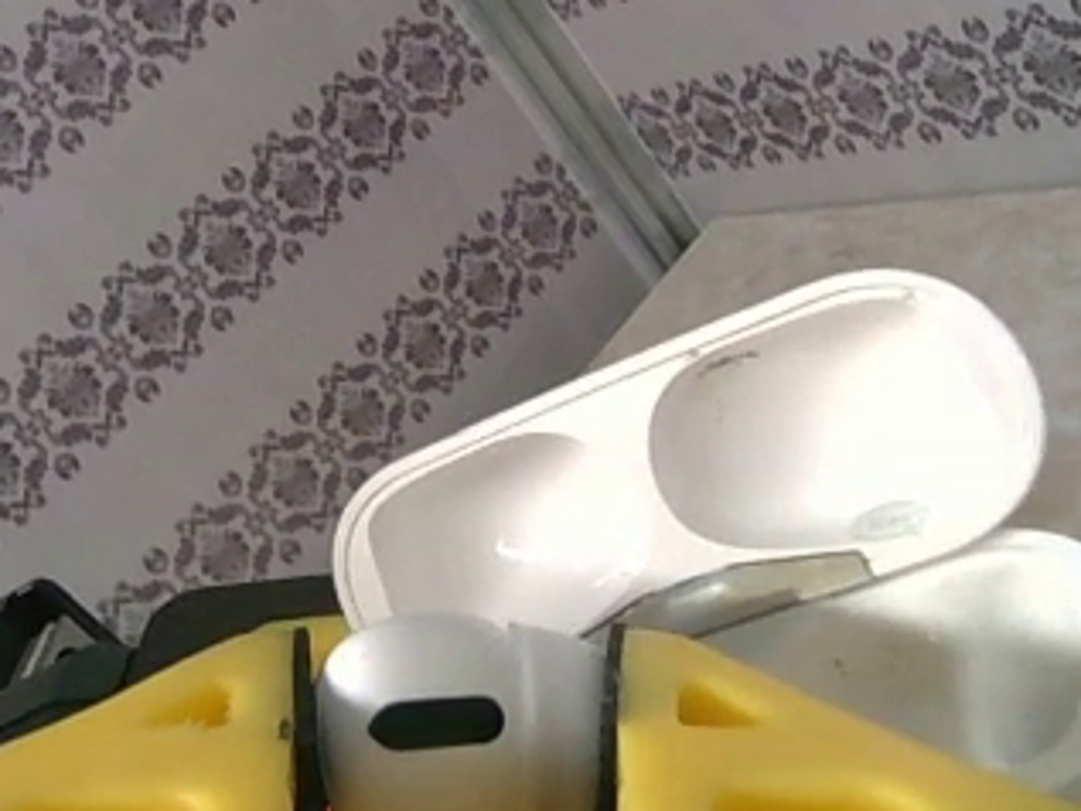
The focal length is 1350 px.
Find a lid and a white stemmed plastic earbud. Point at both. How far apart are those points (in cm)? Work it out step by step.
Lid: at (857, 414), depth ≈ 10.2 cm
White stemmed plastic earbud: at (458, 720), depth ≈ 8.0 cm
Offset across the image ≈ 3.4 cm
Depth offset = 10.2 − 8.0 = 2.2 cm
Straight-line distance = √(offset across the image² + depth offset²) = √(3.4² + 2.2²) = 4.0 cm
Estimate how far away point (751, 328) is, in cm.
10.3
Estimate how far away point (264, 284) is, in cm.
80.2
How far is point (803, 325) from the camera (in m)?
0.101
